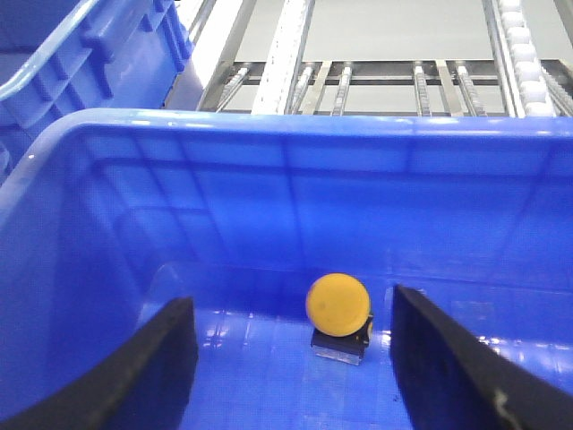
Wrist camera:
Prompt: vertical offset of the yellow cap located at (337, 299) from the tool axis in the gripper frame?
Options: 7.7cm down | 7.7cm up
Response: 7.7cm down

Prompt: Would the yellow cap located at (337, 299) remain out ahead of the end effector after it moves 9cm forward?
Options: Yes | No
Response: Yes

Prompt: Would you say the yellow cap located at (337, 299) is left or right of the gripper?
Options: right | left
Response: right

